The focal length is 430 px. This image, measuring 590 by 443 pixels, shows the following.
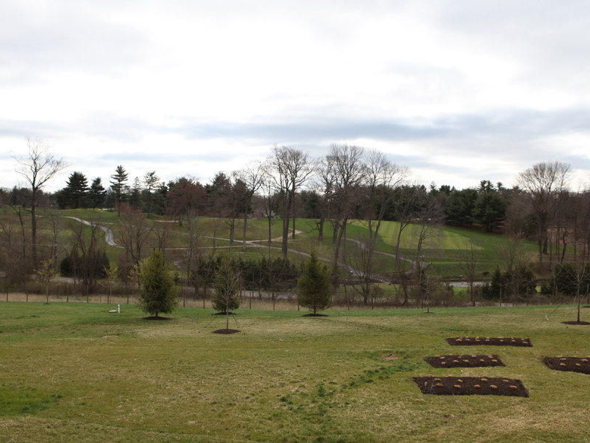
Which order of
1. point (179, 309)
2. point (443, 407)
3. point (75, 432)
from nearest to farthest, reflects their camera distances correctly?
point (75, 432), point (443, 407), point (179, 309)

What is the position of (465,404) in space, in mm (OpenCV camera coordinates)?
(4546, 4877, 11584)

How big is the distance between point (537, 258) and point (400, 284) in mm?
29025

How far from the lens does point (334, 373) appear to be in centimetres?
1465

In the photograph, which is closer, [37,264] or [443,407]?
[443,407]

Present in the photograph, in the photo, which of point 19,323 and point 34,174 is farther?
point 34,174

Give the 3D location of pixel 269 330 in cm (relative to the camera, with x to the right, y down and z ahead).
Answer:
(-147, 620, 2439)

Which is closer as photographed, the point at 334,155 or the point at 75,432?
the point at 75,432

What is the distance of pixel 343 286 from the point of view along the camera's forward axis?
2047 inches

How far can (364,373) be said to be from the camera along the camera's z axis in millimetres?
14610

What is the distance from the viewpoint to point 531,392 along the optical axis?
41.2ft

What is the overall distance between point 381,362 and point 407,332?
7255 mm

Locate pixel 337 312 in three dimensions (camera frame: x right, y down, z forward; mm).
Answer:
(3370, 7270, 34276)

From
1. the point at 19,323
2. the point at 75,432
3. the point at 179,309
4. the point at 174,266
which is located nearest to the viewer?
the point at 75,432

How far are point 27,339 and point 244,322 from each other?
12460mm

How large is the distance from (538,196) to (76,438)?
68467mm

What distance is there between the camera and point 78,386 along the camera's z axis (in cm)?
1292

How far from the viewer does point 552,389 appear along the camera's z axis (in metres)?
12.8

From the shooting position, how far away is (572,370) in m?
14.8

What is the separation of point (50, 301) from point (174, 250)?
24605 millimetres

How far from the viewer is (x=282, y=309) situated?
3908cm

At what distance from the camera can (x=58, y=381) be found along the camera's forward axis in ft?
43.7

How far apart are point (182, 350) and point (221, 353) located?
70.8 inches
